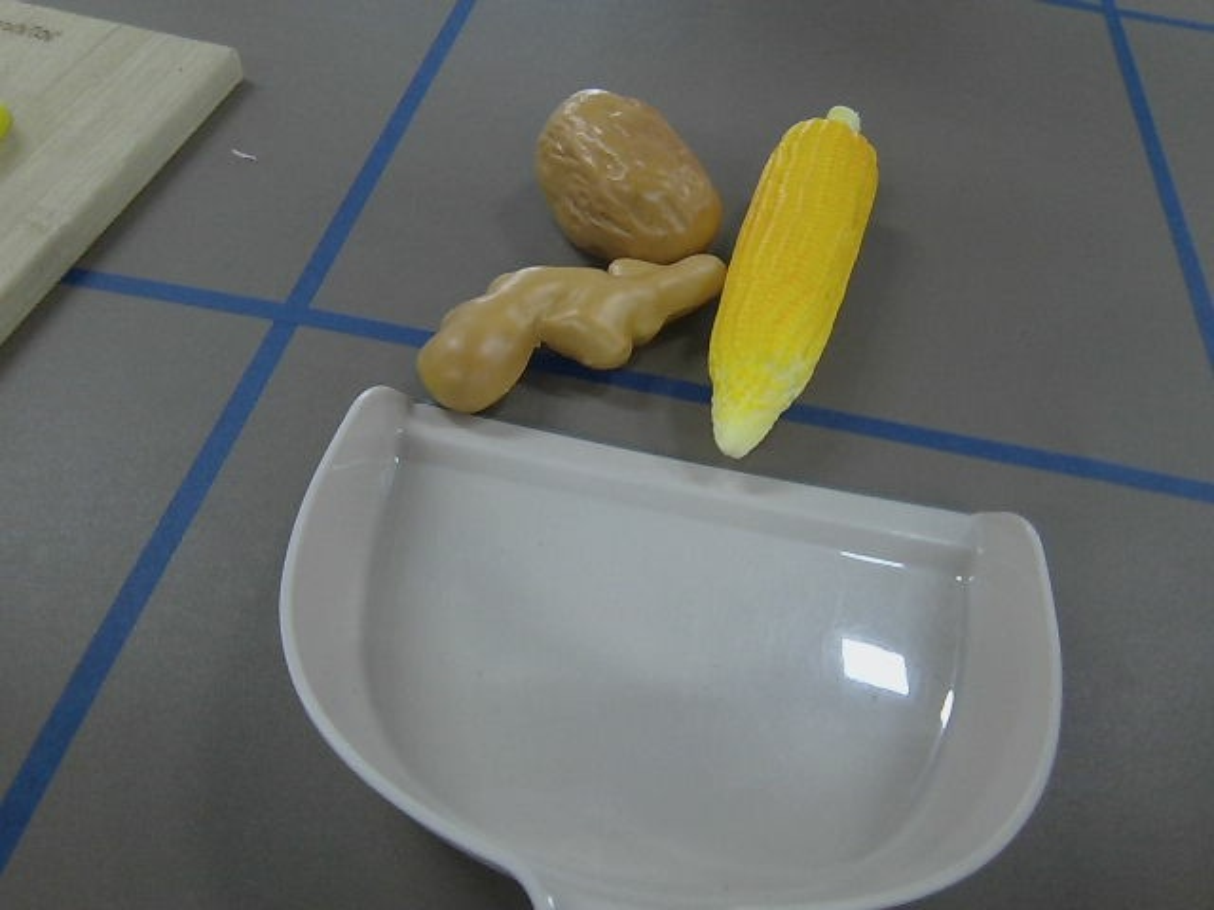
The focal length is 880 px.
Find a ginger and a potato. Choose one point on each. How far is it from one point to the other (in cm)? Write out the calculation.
Ginger: at (579, 311), depth ≈ 33.8 cm
Potato: at (630, 194), depth ≈ 35.9 cm
Offset in the image plane ≈ 5.5 cm
Depth offset = 35.9 - 33.8 = 2.1 cm
Distance = √(offset in the image plane² + depth offset²) = √(5.5² + 2.1²) = 5.9 cm
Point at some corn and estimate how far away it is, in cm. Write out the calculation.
Pixel: (807, 217)
Edges: (731, 263), (841, 299)
Size in the image = √((841 - 731)² + (299 - 263)²) = 116 px
True size ≈ 4.5 cm
Distance = focal length × true size / size in the image = 880 × 4.5 / 116 = 34.1 cm
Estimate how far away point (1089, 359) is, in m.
0.38
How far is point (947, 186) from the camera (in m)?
0.44
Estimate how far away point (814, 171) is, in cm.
36.6
